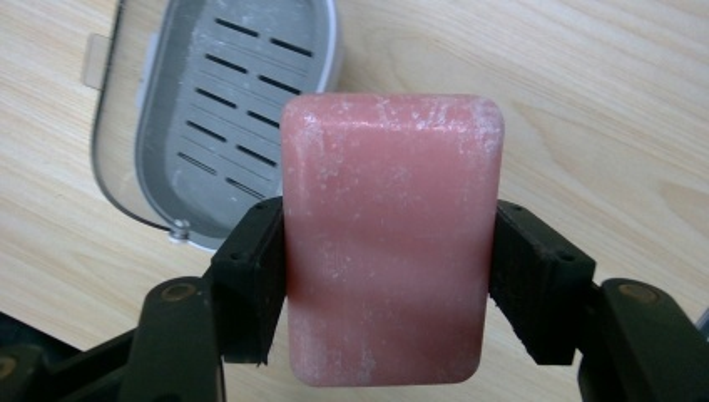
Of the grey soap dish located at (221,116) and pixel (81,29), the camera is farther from pixel (81,29).
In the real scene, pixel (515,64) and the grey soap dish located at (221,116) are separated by 5.8 inches, point to point.
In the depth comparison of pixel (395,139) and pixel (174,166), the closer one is pixel (395,139).
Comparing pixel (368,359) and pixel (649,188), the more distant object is pixel (649,188).
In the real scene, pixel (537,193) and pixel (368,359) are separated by 5.9 inches, point to point.
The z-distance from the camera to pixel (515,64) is 7.2 inches.
